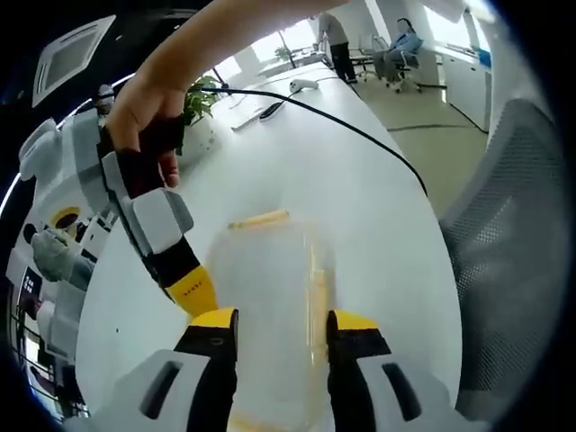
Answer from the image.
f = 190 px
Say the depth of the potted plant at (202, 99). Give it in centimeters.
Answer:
Roughly 50.3 cm from the viewpoint.
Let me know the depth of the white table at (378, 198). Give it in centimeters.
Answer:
22.1 cm from the camera.
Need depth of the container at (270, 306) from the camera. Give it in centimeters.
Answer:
Maybe 19.3 cm.
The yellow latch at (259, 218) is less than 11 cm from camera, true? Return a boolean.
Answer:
false
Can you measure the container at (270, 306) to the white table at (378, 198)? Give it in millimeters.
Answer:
I get 184 mm.
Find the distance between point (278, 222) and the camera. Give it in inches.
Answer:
I'd estimate 10.3 in.
